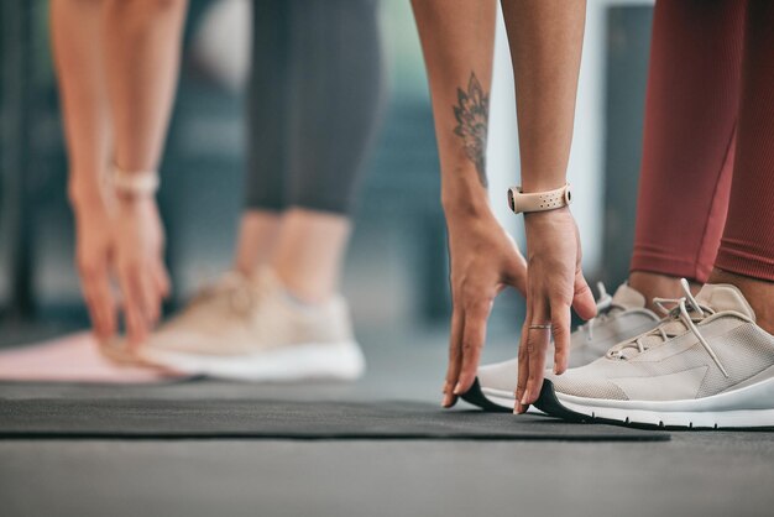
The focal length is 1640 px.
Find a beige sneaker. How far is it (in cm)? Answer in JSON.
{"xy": [259, 335], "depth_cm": 189.3}
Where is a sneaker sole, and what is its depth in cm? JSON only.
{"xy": [271, 364], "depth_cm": 189.2}
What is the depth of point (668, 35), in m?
1.459
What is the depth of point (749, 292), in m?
1.345
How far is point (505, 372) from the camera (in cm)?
140.3
